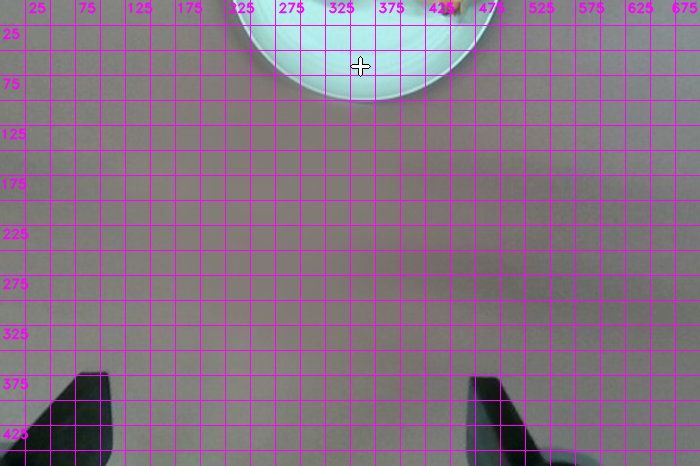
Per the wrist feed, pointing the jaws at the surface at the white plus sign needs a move up.
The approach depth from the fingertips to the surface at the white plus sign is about 38 cm.
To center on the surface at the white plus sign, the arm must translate right.
